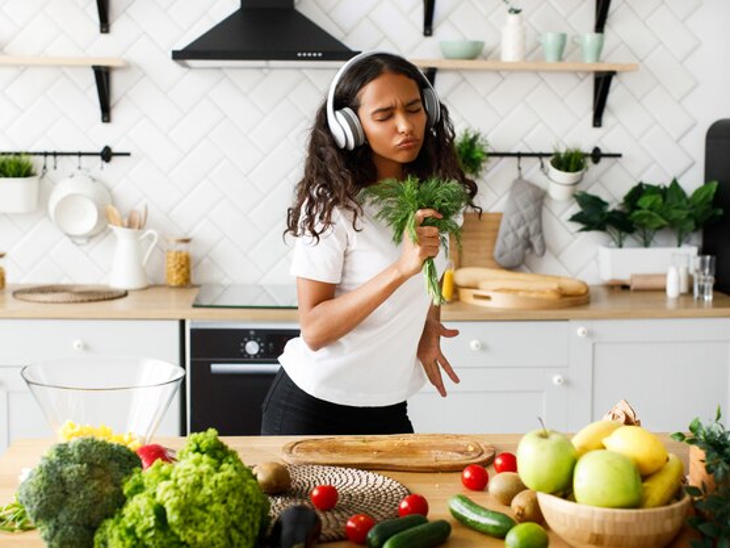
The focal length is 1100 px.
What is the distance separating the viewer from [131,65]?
13.8ft

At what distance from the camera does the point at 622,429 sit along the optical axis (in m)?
1.70

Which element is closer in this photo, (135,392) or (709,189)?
(135,392)

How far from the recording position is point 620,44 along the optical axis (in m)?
4.39

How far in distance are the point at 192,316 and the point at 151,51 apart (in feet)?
3.71

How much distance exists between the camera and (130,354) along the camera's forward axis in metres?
3.70

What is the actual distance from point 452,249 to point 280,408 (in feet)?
5.87

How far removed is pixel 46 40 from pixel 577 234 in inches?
86.8

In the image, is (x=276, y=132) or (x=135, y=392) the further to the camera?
(x=276, y=132)

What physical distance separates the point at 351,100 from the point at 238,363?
1.51 meters

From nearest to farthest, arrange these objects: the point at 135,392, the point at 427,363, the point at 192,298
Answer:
the point at 135,392 < the point at 427,363 < the point at 192,298

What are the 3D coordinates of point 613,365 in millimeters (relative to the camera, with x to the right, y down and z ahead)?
(875, 323, 3889)

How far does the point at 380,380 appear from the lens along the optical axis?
2.51 m

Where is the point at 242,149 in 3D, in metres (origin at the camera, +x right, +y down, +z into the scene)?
(-0.48, -0.48, 4.26)

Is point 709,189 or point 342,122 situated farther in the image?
point 709,189

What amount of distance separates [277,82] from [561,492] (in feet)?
9.36

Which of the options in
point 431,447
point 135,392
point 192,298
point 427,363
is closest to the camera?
point 135,392

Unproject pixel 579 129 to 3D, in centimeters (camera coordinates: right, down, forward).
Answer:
(85, -58, 440)

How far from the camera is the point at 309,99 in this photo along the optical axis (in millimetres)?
4247

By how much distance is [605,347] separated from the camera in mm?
3879

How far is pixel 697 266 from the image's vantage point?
13.6 ft

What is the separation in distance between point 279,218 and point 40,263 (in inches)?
37.1

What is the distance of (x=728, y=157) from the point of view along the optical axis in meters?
4.26
